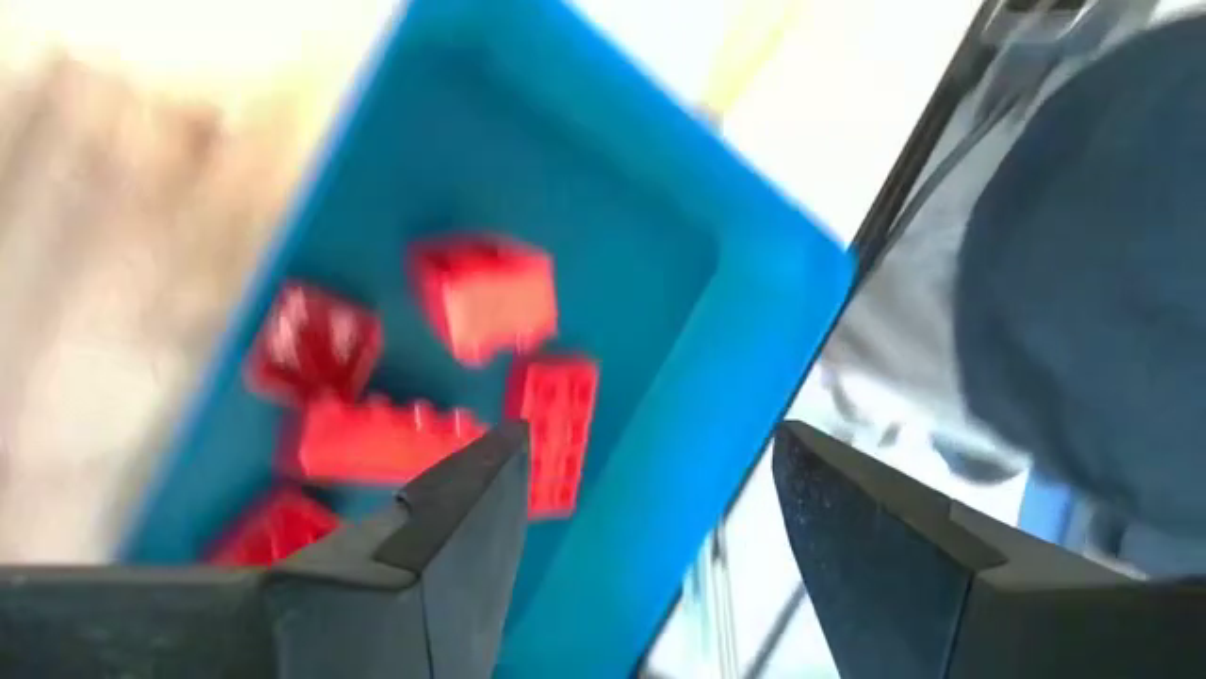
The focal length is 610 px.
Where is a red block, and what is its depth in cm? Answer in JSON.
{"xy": [315, 349], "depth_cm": 19.9}
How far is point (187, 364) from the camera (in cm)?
20.3
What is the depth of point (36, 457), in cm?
19.2
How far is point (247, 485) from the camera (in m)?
0.222
